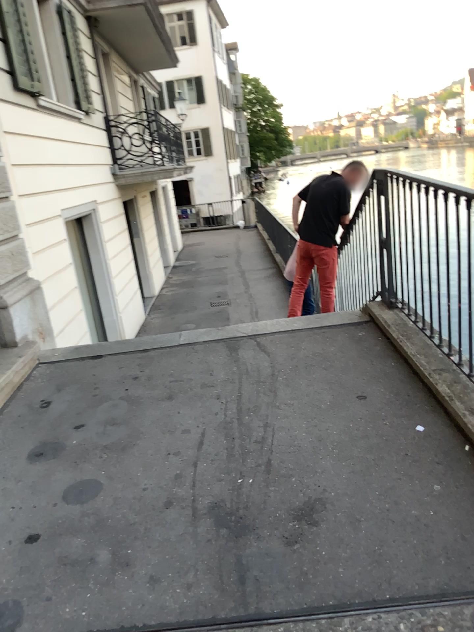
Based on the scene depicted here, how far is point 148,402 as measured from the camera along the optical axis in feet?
10.6

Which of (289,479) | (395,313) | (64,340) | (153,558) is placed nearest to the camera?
(153,558)

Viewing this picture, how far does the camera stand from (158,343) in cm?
420

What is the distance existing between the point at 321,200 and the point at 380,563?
3584 mm

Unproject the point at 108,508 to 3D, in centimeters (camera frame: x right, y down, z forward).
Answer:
(-57, 86, 232)

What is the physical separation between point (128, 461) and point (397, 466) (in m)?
1.31

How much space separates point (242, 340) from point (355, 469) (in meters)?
1.81

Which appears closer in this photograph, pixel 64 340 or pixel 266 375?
pixel 266 375

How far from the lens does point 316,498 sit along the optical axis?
2.24 meters

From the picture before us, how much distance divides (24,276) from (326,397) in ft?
9.31

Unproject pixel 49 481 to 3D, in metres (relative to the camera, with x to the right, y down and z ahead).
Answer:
(-0.93, 0.82, 2.57)

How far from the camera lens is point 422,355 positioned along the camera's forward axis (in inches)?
123

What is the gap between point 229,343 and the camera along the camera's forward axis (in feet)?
13.3

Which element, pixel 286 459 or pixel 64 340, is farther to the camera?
pixel 64 340

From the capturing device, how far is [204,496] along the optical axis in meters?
2.33

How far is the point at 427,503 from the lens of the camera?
84.4 inches

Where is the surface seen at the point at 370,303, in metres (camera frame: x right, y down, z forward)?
(1.02, -0.08, 4.04)

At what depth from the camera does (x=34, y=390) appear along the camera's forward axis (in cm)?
360

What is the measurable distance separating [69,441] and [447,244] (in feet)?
7.68

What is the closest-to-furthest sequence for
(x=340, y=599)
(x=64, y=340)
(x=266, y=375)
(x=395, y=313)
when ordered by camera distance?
(x=340, y=599) < (x=266, y=375) < (x=395, y=313) < (x=64, y=340)

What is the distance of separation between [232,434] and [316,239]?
8.78ft

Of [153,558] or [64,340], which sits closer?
[153,558]

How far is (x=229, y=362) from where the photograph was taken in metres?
3.67
